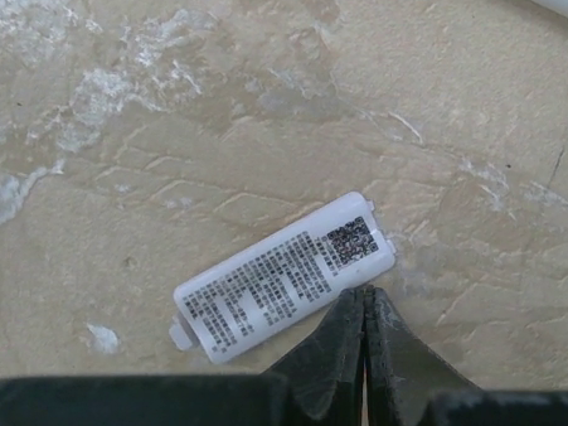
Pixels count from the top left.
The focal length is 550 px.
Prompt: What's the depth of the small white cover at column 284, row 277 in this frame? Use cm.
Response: 15.2 cm

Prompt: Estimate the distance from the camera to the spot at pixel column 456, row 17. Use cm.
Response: 13.7 cm

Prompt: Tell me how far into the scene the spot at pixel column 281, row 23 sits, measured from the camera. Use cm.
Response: 14.1 cm

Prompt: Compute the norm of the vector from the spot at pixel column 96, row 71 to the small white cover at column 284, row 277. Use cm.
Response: 7.1 cm

